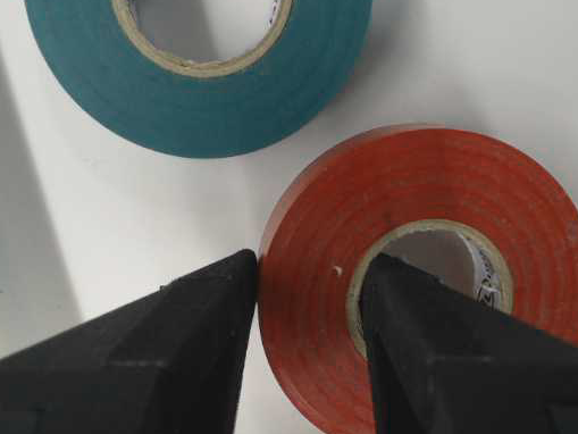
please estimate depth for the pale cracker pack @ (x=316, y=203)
There isn't a pale cracker pack in this view.
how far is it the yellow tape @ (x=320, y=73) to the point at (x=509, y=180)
I don't see the yellow tape anywhere in the frame.
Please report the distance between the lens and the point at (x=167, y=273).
approx. 183 mm
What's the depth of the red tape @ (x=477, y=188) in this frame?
approx. 146 mm
